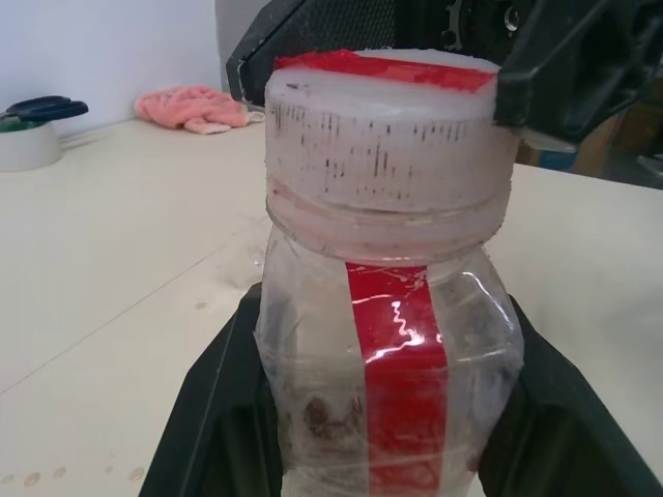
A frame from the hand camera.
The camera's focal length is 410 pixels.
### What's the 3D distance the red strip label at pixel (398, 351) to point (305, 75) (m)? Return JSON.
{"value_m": 0.041}

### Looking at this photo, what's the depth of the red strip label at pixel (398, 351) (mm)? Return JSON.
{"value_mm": 55}

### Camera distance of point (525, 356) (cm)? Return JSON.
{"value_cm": 6.4}

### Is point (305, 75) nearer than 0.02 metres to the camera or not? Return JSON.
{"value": false}

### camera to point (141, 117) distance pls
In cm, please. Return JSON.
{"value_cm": 74.3}

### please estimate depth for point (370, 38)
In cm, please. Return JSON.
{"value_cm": 9.3}

